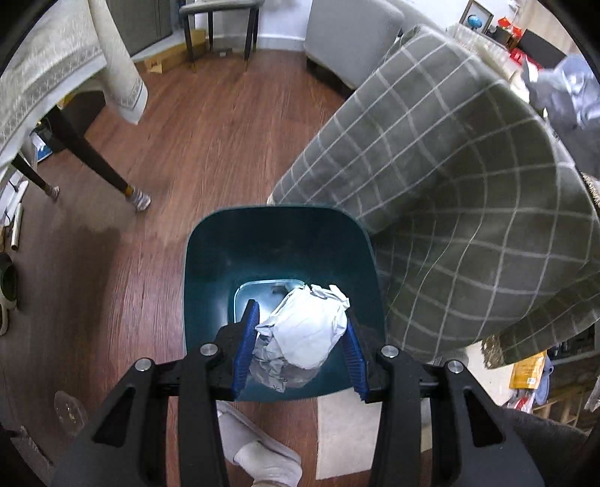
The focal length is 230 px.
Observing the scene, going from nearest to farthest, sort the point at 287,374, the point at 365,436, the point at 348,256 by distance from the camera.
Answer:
the point at 287,374
the point at 348,256
the point at 365,436

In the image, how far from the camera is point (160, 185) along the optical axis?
0.592m

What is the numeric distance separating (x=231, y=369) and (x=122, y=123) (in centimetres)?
115.1

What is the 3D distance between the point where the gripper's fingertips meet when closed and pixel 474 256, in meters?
0.147

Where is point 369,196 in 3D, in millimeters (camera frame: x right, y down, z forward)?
(84, -61, 257)

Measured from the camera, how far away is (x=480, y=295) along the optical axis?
14.0 cm

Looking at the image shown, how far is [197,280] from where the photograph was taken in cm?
27.5

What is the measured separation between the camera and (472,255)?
0.148 metres

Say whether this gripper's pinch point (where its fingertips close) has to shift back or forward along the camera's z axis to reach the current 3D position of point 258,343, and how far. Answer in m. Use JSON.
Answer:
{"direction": "back", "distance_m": 0.029}

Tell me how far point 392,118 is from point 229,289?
1.416ft

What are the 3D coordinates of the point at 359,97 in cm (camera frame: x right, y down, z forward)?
(6.8, -16.6, 20.7)

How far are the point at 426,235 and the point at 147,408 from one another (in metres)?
0.292

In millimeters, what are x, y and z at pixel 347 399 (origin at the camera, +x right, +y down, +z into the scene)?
(114, 351, 442)

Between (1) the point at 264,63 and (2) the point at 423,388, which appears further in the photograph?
(1) the point at 264,63

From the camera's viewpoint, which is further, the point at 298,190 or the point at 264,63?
the point at 264,63

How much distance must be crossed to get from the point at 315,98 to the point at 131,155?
806 mm

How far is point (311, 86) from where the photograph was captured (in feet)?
3.032

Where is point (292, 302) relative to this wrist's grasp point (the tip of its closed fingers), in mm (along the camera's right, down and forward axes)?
(-2, -9, -23)

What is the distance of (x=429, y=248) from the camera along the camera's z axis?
0.785ft

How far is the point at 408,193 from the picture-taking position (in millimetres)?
208

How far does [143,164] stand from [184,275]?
63.9 cm

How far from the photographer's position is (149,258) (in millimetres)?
506

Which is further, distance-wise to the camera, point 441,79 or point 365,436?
point 365,436

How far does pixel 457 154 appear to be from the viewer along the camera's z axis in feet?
0.499

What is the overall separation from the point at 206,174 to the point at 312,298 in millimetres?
645

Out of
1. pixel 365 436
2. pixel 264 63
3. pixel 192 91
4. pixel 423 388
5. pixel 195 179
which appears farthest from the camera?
pixel 264 63

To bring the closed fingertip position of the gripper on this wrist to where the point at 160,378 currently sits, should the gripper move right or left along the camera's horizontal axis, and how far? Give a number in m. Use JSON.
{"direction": "left", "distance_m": 0.050}
